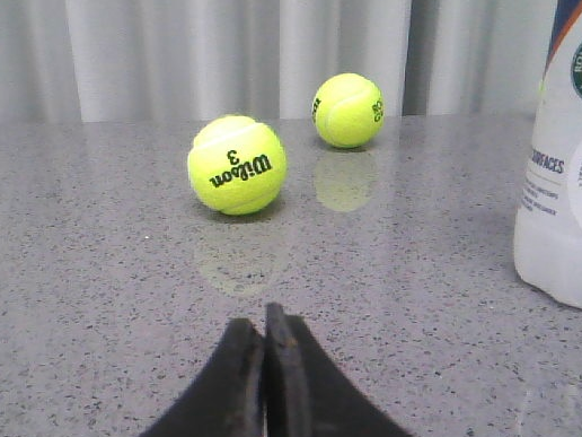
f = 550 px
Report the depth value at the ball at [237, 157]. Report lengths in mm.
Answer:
359
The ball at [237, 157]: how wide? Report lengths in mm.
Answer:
67
